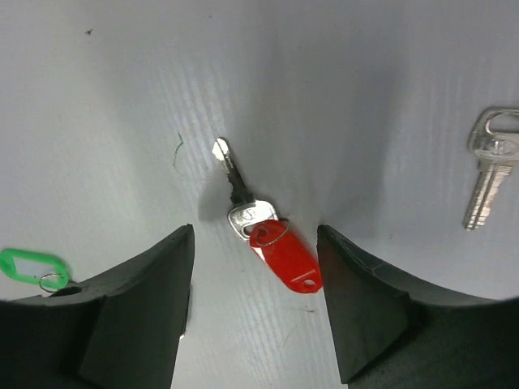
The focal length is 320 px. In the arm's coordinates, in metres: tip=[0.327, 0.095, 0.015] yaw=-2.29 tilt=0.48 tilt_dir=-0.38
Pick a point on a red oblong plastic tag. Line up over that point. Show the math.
Red oblong plastic tag: at (272, 235)
Where the gripper would land: (256, 227)
Error right in the image ~ 0.008 m
Error up in the image ~ -0.003 m
Image right, in the arm's axes = (cos(yaw), sin(yaw)) = (cos(-2.29), sin(-2.29)) = (-0.659, -0.752)
Image up, in the arm's axes = (-sin(yaw), cos(yaw)) = (0.752, -0.659)
Move = error right * image right + error up * image up = 0.008 * (-0.659, -0.752) + (-0.003) * (0.752, -0.659) = (-0.008, -0.004) m
New position = tip + move = (0.327, 0.095) + (-0.008, -0.004) = (0.319, 0.091) m
Distance to move = sqrt((-0.008)**2 + (-0.004)**2) = 0.009 m
Lined up to begin with (within 0.02 m)? 0.009 < 0.02, so yes
